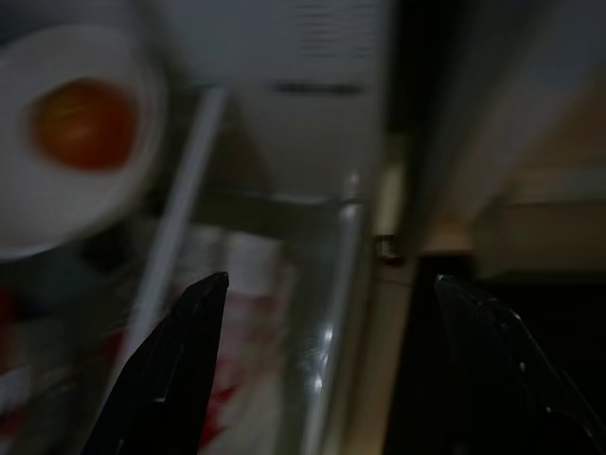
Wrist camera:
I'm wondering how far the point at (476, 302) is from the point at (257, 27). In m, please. 0.205
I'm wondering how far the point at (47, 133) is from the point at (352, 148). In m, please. 0.233
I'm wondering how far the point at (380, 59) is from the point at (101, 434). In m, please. 0.234
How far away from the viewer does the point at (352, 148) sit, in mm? 344
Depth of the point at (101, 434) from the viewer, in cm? 6.4
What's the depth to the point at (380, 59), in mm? 236
